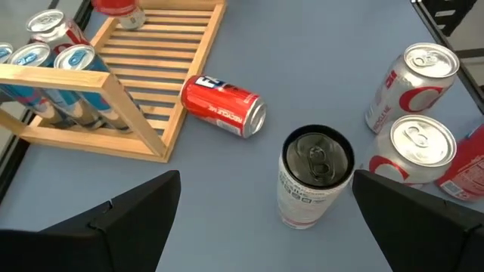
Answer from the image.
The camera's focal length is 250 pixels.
1. The red can at pixel (224, 106) — real length?
Best guess, 13.3 cm.
2. Looking at the picture, what's the actual width of the red can at pixel (224, 106)?
About 6.2 cm, judging by the image.
3. Find the depth of the dark-topped can at pixel (315, 175).
Looks like 18.6 cm.
